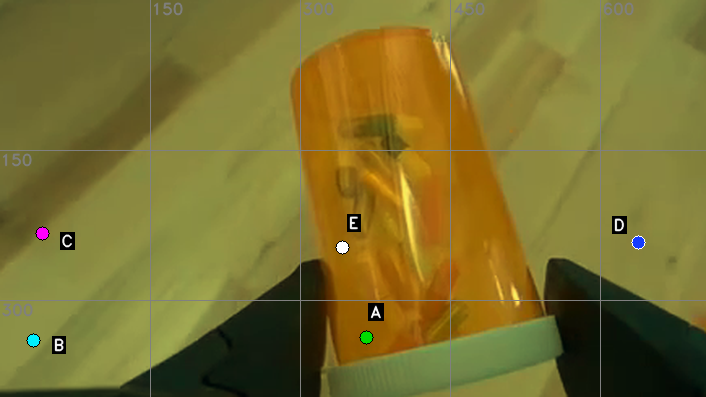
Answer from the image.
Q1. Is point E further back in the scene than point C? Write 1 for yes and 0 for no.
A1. 0

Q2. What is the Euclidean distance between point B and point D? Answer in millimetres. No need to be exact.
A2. 339

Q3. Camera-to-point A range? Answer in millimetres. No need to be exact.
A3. 89

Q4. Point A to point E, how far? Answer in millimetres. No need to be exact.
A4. 17

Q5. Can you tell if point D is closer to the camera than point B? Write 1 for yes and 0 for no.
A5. 0

